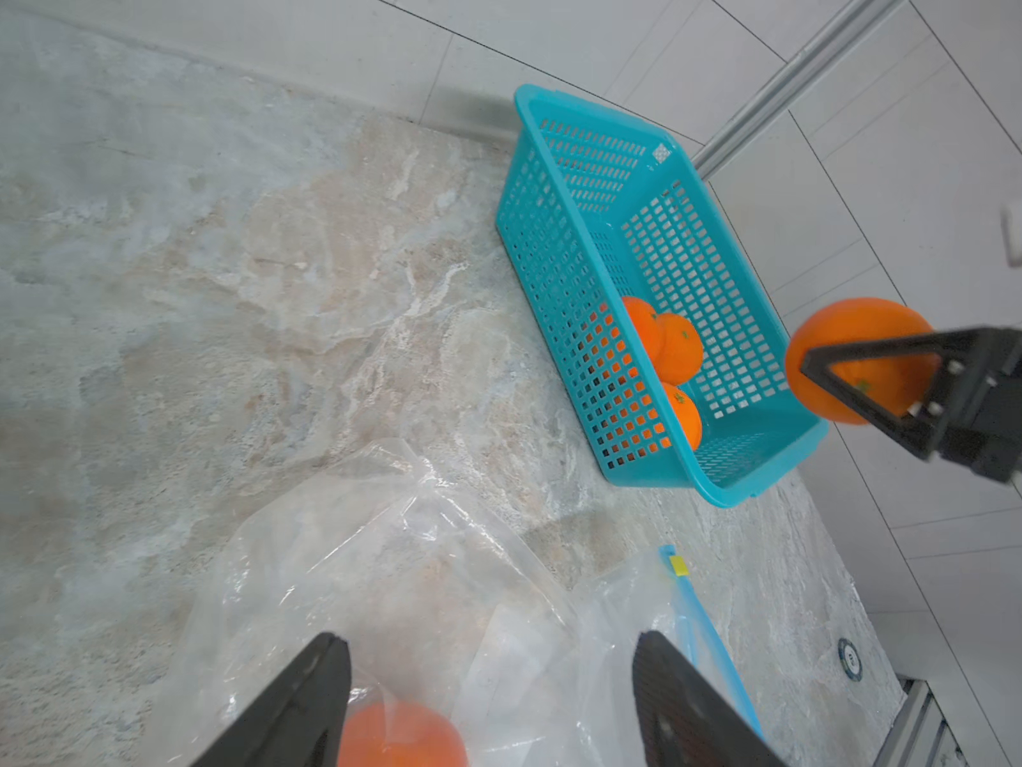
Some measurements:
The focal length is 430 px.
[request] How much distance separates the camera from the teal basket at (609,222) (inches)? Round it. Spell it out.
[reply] Twenty-two inches
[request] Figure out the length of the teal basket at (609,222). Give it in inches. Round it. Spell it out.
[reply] Fourteen inches
